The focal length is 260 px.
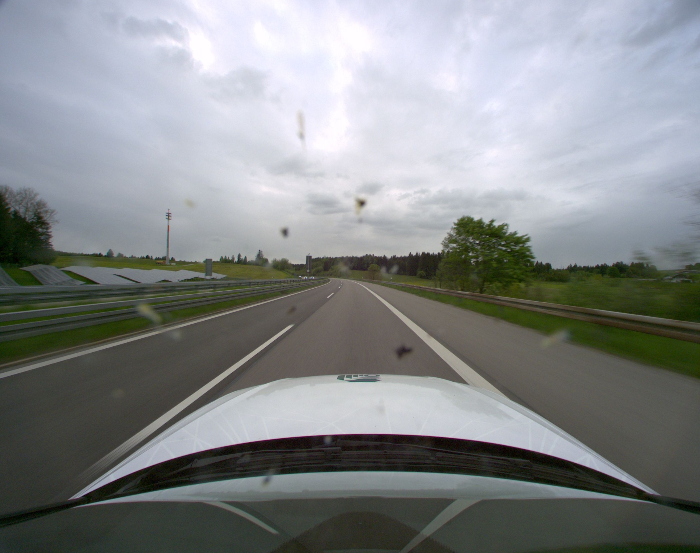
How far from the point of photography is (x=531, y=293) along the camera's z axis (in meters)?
16.9

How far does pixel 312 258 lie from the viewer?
50.2 meters

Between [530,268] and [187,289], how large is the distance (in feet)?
87.1

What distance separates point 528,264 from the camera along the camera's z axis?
2288cm

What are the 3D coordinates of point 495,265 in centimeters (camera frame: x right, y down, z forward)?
(1128, -79, 2095)

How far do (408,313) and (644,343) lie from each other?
6.39 metres

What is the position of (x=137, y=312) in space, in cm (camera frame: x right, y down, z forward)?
(-689, 119, 828)

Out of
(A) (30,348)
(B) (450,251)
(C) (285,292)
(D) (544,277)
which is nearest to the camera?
(A) (30,348)

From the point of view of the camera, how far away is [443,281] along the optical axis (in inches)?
1312

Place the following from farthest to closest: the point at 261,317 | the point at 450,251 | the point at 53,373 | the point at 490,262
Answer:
the point at 450,251, the point at 490,262, the point at 261,317, the point at 53,373

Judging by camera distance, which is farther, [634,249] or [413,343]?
[634,249]

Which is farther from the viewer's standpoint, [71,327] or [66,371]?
[71,327]

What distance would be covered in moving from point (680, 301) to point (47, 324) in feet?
62.1

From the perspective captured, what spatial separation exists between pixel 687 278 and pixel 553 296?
7257 millimetres

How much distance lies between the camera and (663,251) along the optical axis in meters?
9.10

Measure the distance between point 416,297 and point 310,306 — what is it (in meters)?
7.92

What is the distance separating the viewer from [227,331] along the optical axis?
25.3 ft

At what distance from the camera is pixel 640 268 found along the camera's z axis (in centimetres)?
990

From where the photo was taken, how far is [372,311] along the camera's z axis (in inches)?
449

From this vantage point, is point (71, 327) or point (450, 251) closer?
point (71, 327)

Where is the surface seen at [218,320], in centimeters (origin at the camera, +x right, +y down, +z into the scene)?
(-515, 171, 987)

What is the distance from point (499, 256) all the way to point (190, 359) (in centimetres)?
2282

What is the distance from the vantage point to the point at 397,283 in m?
33.0
